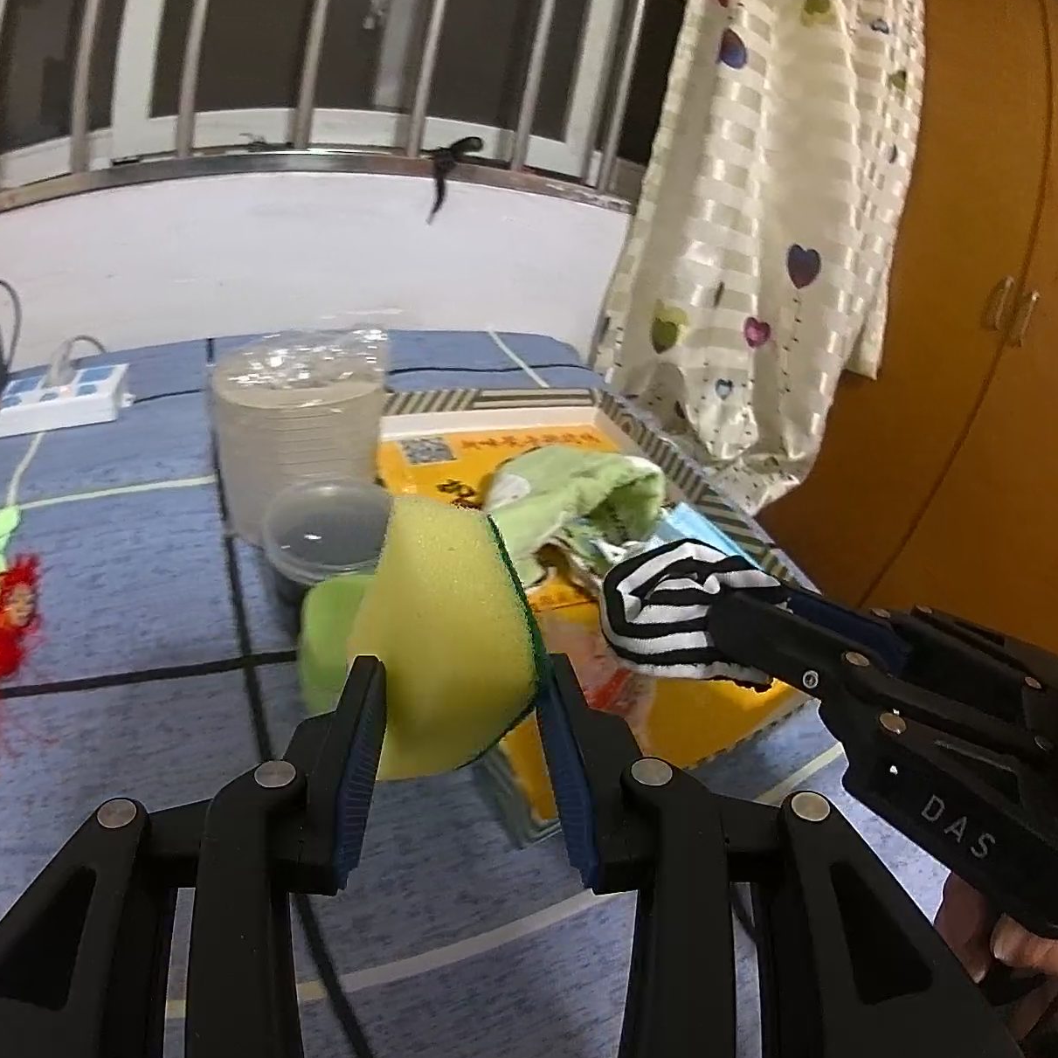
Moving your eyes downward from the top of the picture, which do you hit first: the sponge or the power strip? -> The power strip
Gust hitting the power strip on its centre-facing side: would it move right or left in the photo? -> Left
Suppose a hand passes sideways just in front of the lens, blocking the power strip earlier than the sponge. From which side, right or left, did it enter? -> Left
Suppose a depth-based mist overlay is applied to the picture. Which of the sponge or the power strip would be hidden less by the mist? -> The sponge
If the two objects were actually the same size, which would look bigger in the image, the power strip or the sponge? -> The sponge
